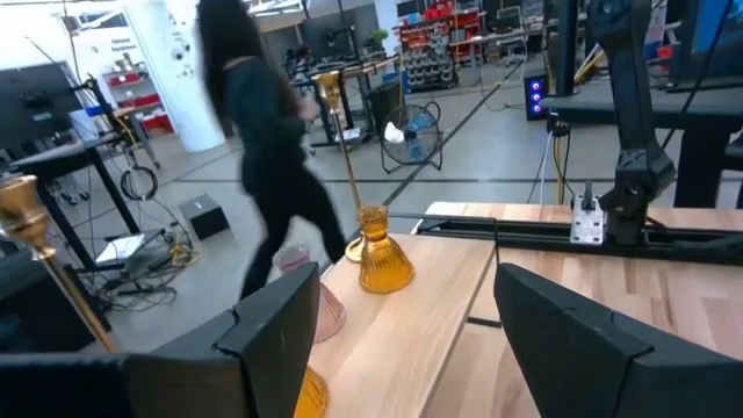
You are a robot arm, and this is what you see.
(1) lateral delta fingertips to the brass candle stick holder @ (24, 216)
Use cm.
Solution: 19.8 centimetres left
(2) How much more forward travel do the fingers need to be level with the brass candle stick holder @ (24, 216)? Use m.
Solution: 0.090 metres
